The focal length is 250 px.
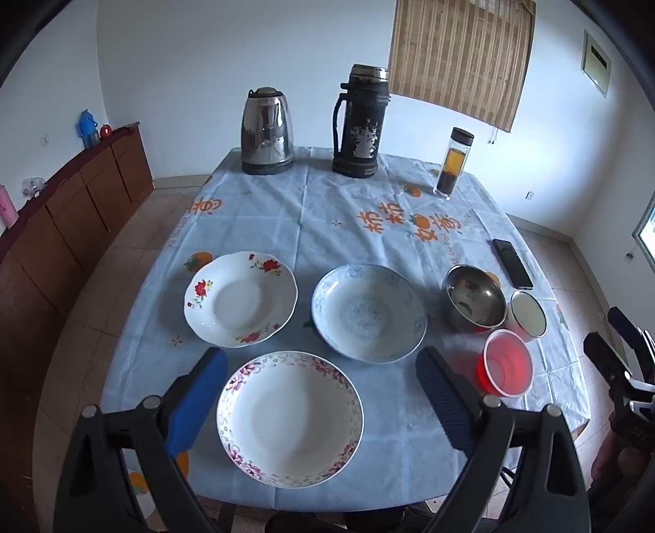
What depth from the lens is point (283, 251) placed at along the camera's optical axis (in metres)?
0.468

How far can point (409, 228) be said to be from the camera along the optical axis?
54.0cm

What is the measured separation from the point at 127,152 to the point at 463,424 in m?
2.574

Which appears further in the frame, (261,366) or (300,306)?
(300,306)

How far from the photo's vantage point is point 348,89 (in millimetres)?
497

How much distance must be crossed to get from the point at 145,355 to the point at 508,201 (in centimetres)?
293.9

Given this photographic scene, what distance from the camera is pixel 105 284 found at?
1.299 meters

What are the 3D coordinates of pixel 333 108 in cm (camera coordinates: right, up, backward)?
(9.9, 130.2, -157.0)

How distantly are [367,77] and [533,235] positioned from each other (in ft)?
9.540

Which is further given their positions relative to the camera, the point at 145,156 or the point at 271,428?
the point at 145,156

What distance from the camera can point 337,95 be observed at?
1489 mm

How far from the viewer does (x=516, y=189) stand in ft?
6.042

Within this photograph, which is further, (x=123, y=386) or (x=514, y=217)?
(x=514, y=217)

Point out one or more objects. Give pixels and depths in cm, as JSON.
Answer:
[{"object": "pink-rimmed plate", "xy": [289, 417], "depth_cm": 28.1}, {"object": "blue plate", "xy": [369, 312], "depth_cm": 38.8}, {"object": "red-flower plate", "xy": [240, 299], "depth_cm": 38.8}]

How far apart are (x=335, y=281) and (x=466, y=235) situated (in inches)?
15.70

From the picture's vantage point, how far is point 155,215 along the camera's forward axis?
1783 millimetres

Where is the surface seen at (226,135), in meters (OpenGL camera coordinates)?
(-0.795, 1.224, -1.749)

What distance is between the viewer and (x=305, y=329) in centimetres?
36.7
